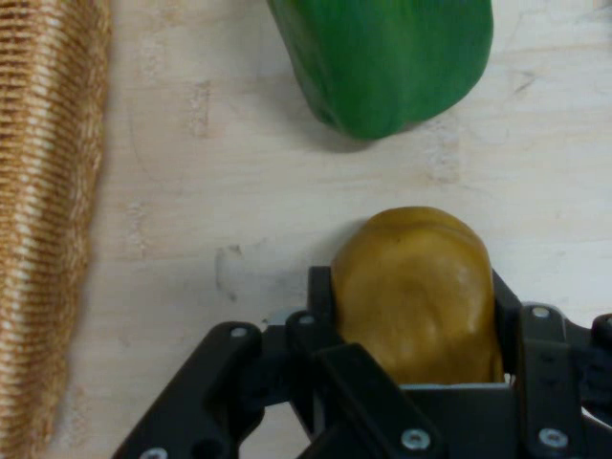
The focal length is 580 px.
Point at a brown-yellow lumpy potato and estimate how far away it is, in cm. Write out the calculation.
Pixel: (413, 279)
Opposite edges: (337, 305), (493, 290)
Size in pixels = sqrt((493 - 337)**2 + (305 - 290)**2) = 157 px
Real size ~ 4.5 cm
Distance from the camera = focal length * real size / size in pixels = 580 * 4.5 / 157 = 16.6 cm
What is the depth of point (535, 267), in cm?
21.7
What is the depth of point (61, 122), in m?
0.178
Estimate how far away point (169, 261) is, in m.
0.239
